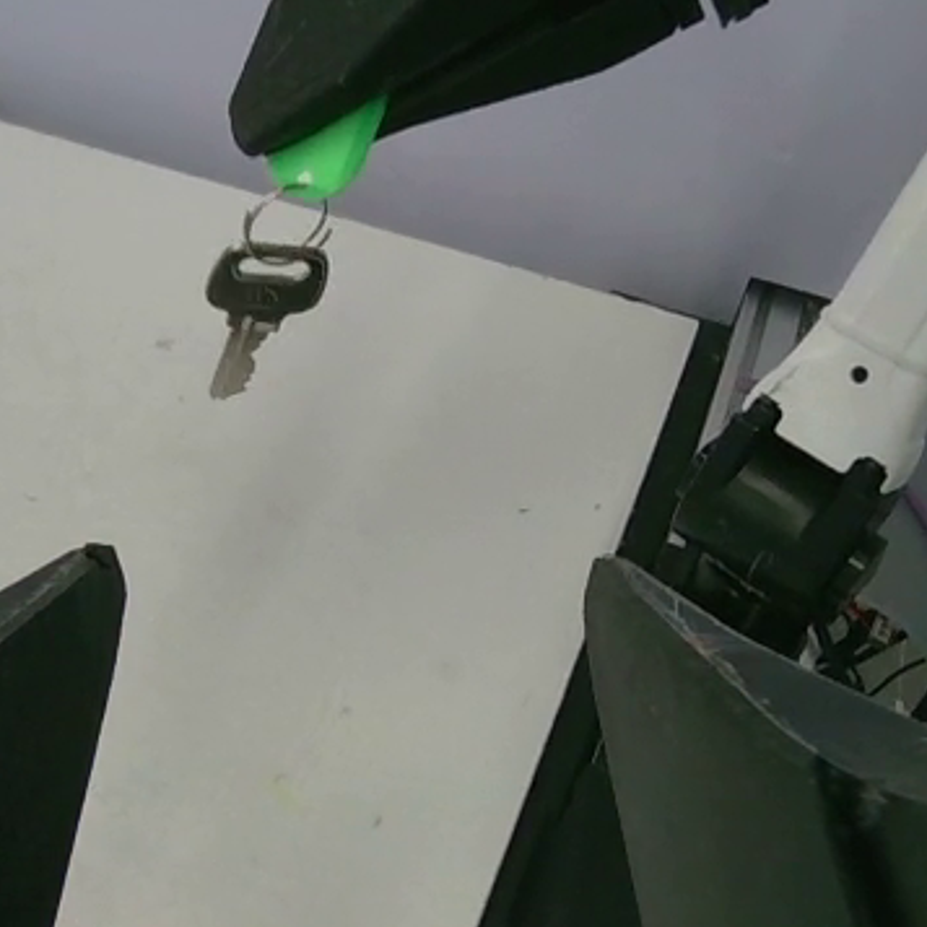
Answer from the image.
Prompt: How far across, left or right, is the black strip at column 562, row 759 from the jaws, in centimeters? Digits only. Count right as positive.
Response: +8.9

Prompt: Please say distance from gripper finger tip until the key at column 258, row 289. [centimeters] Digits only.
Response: 7.4

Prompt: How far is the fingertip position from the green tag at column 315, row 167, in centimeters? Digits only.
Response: 8.1

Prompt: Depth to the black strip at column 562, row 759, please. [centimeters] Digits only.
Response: 48.1

